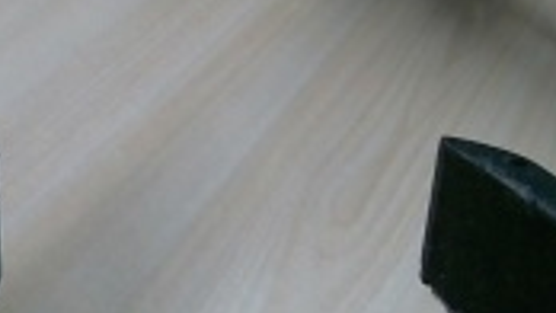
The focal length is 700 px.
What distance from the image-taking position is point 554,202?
8.3cm

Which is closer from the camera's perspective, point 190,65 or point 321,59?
point 190,65

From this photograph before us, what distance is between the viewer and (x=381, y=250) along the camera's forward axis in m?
0.23

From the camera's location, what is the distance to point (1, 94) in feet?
0.59

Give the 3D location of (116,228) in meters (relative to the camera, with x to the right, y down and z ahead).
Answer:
(-0.043, 0.019, 0.179)

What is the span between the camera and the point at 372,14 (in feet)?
0.93

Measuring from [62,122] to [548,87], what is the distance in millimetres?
221

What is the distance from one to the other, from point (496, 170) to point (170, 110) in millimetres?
132

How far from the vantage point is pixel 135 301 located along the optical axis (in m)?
0.17

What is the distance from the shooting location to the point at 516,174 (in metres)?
0.09

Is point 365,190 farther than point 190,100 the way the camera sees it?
Yes

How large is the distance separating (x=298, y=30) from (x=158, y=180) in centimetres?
9.1

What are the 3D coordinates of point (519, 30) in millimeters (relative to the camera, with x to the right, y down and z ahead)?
(106, -57, 333)

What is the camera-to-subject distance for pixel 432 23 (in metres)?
0.30

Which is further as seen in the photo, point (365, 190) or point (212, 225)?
point (365, 190)

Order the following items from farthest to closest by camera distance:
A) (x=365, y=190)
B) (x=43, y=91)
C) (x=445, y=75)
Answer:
(x=445, y=75) → (x=365, y=190) → (x=43, y=91)

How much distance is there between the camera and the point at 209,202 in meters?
0.20

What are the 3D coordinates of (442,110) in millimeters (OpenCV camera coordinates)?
(60, -18, 276)

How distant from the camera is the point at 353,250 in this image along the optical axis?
0.22 meters

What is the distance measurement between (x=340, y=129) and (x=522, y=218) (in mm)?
158

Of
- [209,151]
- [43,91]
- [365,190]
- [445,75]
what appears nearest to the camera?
[43,91]

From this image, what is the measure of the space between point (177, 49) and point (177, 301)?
0.08 meters

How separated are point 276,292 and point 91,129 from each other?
0.226 feet
